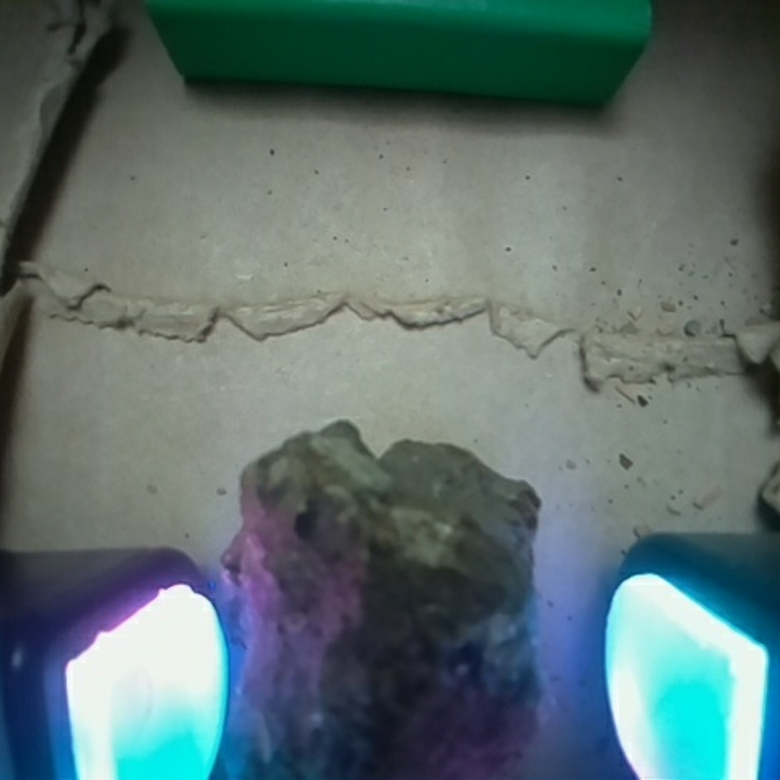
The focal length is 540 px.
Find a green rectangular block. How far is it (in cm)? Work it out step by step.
Location: (538, 49)
Edge pixels: (169, 52), (639, 52)
Apparent size = 639 − 169 = 470 px
True size ≈ 6.2 cm
Depth = focal length × true size / apparent size = 540 × 6.2 / 470 = 7.1 cm
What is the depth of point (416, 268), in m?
0.074
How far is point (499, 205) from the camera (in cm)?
7.6
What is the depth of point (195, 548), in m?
0.065
